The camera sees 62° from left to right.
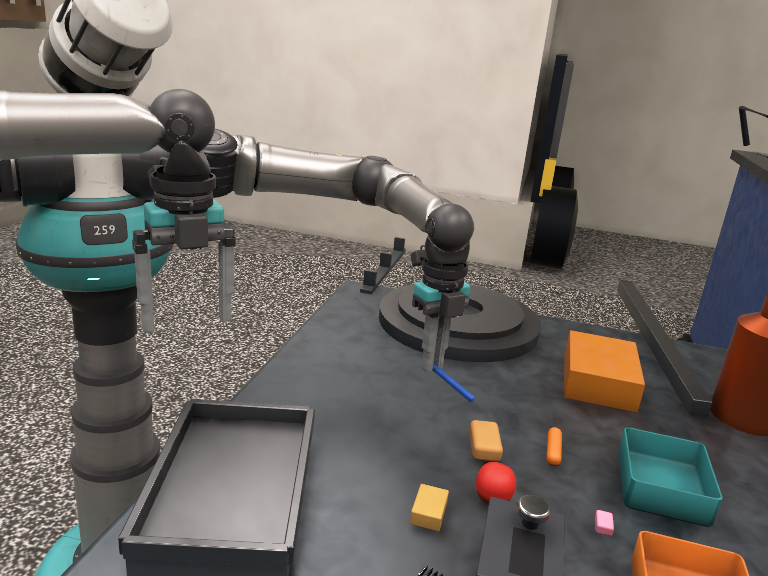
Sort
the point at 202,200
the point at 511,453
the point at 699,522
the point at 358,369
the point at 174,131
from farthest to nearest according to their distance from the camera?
1. the point at 358,369
2. the point at 511,453
3. the point at 699,522
4. the point at 202,200
5. the point at 174,131

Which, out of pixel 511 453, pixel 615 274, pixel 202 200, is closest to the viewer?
pixel 202 200

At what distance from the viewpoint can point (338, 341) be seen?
1311mm

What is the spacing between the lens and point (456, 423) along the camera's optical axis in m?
1.07

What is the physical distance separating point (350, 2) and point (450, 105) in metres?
0.93

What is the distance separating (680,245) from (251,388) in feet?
16.64

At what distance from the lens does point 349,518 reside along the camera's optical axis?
0.84 m

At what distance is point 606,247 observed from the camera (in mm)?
5119

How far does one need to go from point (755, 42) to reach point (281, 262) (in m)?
3.91

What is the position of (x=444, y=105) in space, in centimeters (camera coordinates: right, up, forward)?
(39.8, 120.2, 421.8)

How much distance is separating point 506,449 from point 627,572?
26.3 cm

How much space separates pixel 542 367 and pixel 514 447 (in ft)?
0.98

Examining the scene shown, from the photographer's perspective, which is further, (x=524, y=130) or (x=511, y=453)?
(x=524, y=130)

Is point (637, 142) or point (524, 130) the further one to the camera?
point (637, 142)

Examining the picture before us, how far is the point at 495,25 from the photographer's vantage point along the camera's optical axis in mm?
3974

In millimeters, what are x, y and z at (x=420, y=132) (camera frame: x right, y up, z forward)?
(246, 1048, 4319)

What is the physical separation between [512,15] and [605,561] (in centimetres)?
374.9

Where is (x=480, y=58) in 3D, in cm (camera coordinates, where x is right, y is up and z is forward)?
(61.2, 145.5, 406.1)

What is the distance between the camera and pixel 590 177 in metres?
5.47

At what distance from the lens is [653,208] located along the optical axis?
542.0cm

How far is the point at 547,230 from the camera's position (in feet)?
13.82

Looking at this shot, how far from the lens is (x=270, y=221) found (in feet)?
15.78

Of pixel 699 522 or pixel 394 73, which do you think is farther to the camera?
pixel 394 73
